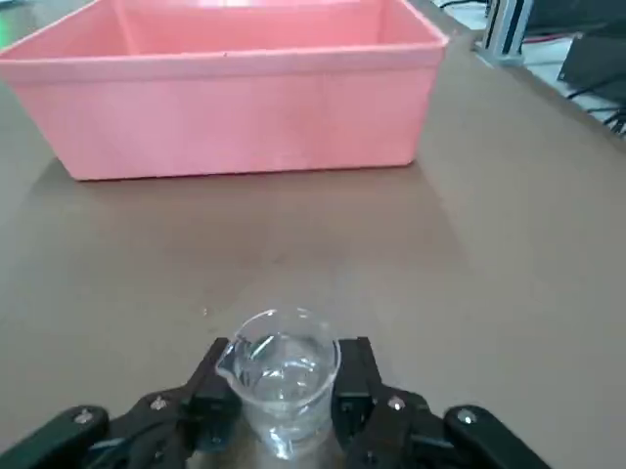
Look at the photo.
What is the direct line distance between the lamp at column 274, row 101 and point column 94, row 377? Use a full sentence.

The camera can't see the lamp from here.

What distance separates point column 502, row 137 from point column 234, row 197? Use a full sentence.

The Euclidean distance from point column 502, row 137 to point column 234, row 197 measures 26.7 centimeters.

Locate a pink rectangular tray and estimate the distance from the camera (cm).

column 236, row 117, 28.7 centimeters

